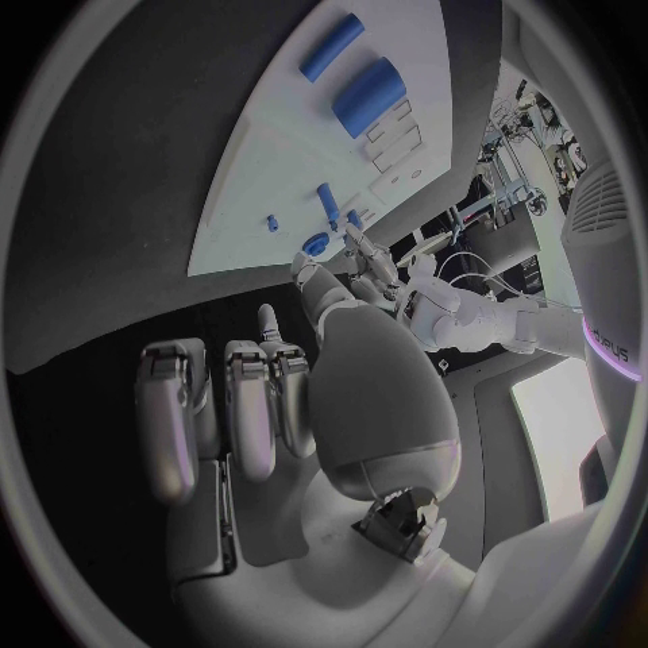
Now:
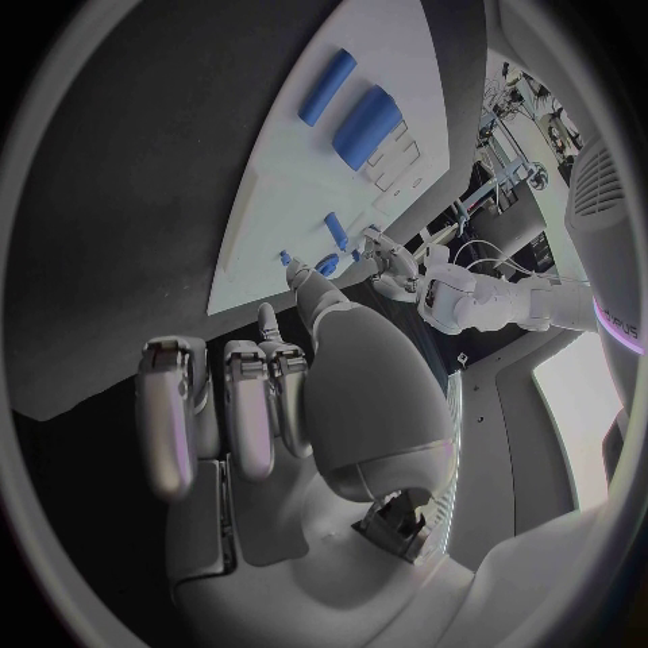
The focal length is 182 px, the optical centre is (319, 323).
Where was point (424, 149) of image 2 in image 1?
[427, 138]
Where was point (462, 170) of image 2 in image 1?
[463, 174]
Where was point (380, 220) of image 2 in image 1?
[375, 206]
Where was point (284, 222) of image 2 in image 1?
[274, 181]
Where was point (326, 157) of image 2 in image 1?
[324, 121]
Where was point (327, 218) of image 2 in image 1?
[320, 188]
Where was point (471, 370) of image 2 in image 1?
[451, 378]
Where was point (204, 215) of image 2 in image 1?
[192, 160]
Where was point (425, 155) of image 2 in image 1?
[427, 146]
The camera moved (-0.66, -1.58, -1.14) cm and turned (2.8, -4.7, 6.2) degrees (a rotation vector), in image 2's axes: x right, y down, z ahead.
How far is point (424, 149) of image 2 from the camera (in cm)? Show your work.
In image 1: (427, 138)
Lens distortion: too large to triangulate
Depth ≈ 19.1 cm
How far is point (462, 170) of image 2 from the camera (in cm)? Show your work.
In image 1: (463, 174)
Lens distortion: too large to triangulate
Depth ≈ 32.7 cm
